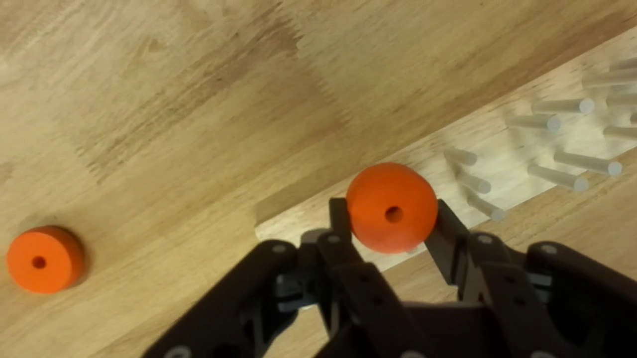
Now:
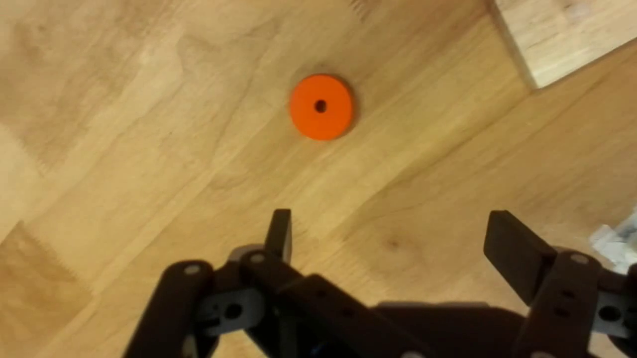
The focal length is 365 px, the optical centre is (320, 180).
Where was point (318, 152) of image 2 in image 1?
[46, 299]
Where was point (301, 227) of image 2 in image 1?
out of view
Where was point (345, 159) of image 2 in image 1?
[73, 310]
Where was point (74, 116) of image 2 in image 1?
out of view
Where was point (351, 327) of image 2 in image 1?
on the gripper
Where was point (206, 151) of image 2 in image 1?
out of view
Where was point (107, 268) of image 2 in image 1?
out of view
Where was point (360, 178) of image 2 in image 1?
[88, 331]
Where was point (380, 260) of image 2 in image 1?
out of view
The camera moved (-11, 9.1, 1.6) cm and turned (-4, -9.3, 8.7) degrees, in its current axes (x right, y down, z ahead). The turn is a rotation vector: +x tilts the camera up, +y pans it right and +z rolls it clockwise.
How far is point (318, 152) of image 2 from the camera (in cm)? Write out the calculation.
Same point in image 1: (46, 299)
Lens distortion: small
With the camera's turn undone = (46, 299) rotated by (4, 9.3, -8.7) degrees = (150, 293)
Shift in x = 150 − 318 = -168 px
Pixels from centre = 150 − 320 = -170 px
Depth = (focal length × move right − pixels from centre × move ahead) ÷ shift = (365 × (-11) − (-170) × 1.6) ÷ (-168) = (-4015 − (-272)) ÷ (-168) = -3743 ÷ (-168) = 22.3 cm
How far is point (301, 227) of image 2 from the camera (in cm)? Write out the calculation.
Same point in image 1: out of view, so can't triangulate
Estimated depth ≈ 23.7 cm
